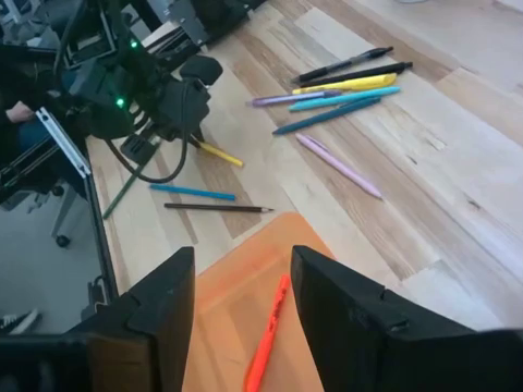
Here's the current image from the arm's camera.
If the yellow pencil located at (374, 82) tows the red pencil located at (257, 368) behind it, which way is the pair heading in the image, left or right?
right

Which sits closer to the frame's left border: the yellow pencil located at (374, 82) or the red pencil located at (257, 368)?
the red pencil

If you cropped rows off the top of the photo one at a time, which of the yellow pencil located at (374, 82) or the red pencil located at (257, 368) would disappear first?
the yellow pencil

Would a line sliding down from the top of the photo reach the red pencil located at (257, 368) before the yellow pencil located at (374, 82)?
no

